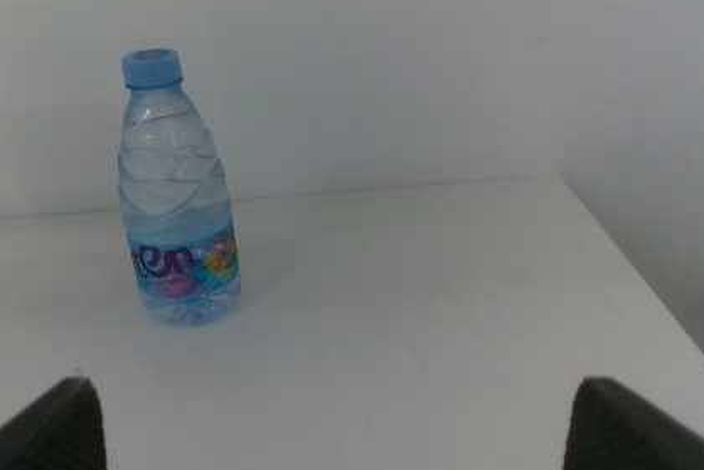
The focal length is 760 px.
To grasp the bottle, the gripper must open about 6.3 cm.
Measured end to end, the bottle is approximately 16.9 cm.
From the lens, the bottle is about 43.9 cm away.
